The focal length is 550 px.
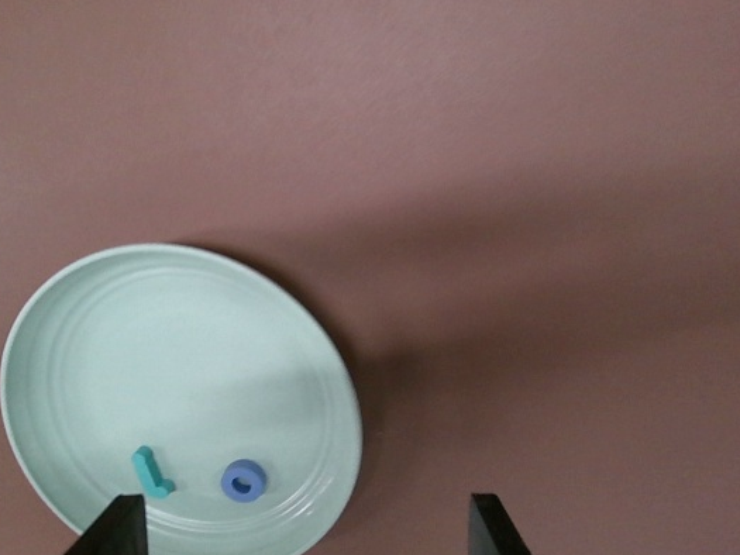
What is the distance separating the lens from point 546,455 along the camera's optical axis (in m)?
0.30

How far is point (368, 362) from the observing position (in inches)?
11.47

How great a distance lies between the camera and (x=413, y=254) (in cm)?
27.6

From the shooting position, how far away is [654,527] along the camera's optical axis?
0.30m

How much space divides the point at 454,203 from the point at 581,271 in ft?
0.23

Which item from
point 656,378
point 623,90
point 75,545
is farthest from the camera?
point 656,378

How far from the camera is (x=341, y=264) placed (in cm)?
27.9

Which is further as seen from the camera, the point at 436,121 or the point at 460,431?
the point at 460,431

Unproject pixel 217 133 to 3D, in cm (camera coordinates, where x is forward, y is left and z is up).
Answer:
(26.8, 7.5, 7.1)

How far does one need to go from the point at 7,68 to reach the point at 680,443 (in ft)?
1.30

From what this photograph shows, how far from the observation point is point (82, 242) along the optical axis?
0.29 m

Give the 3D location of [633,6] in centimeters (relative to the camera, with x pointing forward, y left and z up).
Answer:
(24.4, -11.3, 11.7)

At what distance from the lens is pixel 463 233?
272 millimetres

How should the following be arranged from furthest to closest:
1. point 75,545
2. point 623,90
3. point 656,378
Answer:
point 656,378 → point 623,90 → point 75,545

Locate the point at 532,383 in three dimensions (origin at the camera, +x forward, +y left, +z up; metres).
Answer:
(0.288, -0.085, -0.056)

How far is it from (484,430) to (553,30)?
199 millimetres

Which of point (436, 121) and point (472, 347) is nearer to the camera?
point (436, 121)

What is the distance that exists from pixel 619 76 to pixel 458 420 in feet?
0.60

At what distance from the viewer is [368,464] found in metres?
0.31

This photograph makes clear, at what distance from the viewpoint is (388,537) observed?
31.8cm

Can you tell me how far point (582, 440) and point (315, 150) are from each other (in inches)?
8.15

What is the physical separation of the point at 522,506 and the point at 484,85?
22.6 cm

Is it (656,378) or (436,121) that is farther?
(656,378)
